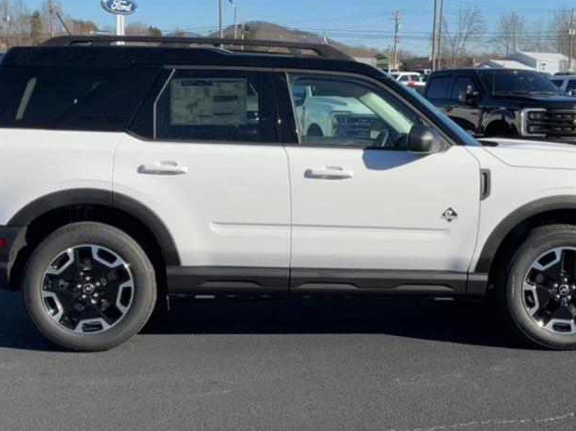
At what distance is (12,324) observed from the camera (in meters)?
5.73

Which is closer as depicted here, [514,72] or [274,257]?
[274,257]

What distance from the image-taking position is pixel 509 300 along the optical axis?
5.00 meters

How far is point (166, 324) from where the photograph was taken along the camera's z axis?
5770 mm

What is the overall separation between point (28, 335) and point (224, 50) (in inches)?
92.0

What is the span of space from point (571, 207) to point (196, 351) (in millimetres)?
2561

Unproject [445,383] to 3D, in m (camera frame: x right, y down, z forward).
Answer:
(0.91, 0.97, 4.62)

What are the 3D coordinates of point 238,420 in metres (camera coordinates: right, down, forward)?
(-0.25, 1.05, 4.14)

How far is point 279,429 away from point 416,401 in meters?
0.81

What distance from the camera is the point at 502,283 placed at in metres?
5.03

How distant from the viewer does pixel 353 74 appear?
5084 millimetres

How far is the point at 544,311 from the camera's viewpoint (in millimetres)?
5097

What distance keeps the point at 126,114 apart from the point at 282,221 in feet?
3.92

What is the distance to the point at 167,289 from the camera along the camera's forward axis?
5.15 meters

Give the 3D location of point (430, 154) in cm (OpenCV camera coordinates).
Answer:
(89, -38, 492)

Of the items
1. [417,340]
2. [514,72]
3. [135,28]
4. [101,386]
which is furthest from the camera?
[135,28]

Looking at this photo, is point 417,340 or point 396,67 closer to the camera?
point 417,340

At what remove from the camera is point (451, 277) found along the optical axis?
5.01 m

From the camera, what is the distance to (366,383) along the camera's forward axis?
462 centimetres

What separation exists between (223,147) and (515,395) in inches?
88.6

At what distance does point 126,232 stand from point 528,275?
2.59 m

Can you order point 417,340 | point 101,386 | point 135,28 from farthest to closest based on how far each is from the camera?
point 135,28, point 417,340, point 101,386

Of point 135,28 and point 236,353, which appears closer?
point 236,353
